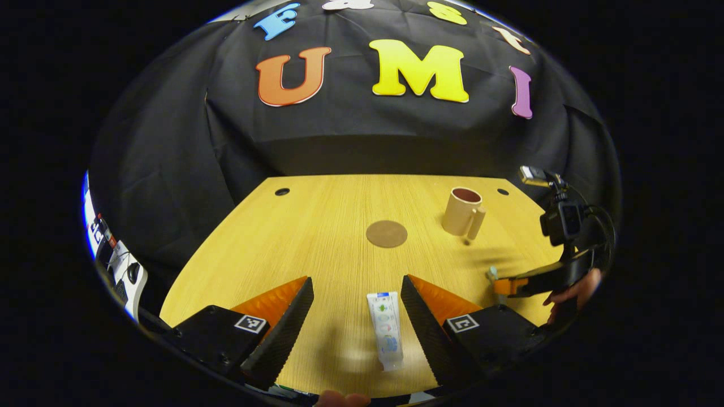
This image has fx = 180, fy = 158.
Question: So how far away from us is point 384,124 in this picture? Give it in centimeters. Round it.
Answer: Estimated at 55 cm.

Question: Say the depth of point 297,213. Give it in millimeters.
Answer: 426 mm or so.

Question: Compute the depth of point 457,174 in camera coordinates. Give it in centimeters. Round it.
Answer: It's roughly 64 cm from the lens.

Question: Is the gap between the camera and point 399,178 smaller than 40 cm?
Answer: no

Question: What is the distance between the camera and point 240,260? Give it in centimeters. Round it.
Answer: It's 28 cm away.

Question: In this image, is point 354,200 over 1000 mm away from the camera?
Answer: no

